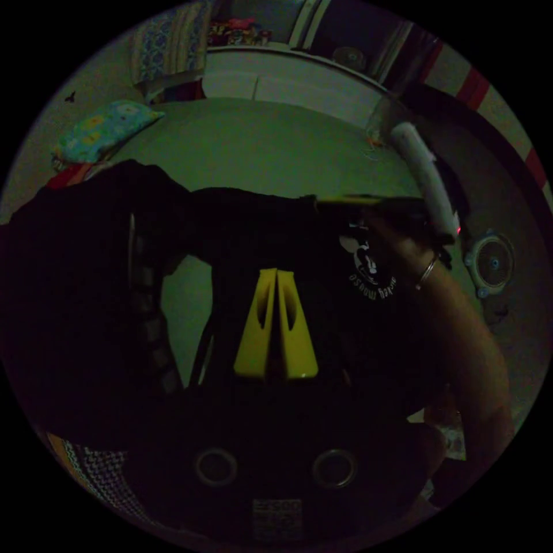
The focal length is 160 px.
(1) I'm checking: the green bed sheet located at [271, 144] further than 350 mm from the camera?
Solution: yes
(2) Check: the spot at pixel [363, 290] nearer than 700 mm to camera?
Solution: yes
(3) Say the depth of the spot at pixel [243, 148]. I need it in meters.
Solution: It's about 0.441 m away.
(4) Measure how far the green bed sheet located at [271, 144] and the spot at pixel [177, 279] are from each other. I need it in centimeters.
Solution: Looks like 57.9 cm.
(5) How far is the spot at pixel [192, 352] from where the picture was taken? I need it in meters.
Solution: 0.238 m.
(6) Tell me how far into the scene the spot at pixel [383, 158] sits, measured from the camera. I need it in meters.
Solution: 0.706 m or so.
